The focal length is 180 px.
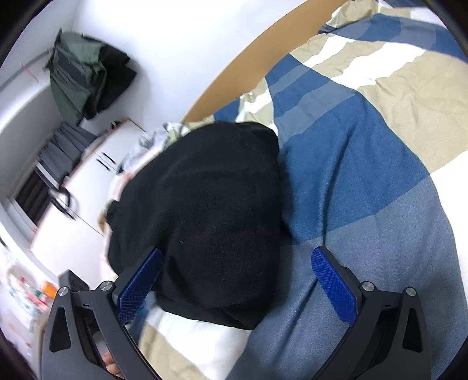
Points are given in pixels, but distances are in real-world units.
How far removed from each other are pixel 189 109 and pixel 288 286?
115.0 centimetres

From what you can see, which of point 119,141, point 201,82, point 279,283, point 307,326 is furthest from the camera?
point 119,141

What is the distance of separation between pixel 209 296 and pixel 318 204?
11.8cm

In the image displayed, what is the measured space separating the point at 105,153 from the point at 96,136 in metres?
0.364

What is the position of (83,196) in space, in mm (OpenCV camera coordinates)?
(-1050, -15, 920)

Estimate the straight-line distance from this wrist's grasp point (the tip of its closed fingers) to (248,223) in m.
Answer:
0.020

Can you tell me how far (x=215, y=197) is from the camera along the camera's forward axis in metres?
0.135

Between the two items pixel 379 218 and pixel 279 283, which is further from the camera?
pixel 279 283

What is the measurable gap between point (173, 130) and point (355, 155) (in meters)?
0.807

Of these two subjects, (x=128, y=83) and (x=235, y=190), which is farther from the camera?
(x=128, y=83)

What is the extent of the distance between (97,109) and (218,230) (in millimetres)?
1467

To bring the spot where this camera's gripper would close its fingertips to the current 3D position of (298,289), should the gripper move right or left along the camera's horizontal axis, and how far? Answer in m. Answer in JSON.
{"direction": "right", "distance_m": 0.047}

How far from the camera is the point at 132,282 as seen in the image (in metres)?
0.072

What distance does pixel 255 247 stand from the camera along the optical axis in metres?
0.127

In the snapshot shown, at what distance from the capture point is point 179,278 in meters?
0.115

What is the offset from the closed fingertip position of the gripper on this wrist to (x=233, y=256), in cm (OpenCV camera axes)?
(-0.3, 0.3, -0.9)

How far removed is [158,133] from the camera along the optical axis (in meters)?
0.932

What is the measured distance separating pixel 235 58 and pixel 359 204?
88.2cm

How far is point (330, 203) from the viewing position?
0.475 feet

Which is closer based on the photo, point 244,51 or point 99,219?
point 244,51

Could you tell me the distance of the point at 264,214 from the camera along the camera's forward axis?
0.459 ft

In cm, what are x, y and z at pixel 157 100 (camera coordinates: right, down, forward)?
(-54.2, -68.0, 103.4)

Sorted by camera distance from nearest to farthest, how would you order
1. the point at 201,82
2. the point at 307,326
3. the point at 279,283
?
the point at 307,326
the point at 279,283
the point at 201,82

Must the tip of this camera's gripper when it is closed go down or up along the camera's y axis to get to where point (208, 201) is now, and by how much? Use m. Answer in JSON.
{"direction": "up", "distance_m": 0.034}

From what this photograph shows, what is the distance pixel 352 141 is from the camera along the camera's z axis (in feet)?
0.511

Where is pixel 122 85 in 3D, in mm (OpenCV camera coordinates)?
(-761, -761, 856)

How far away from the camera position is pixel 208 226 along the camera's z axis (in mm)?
125
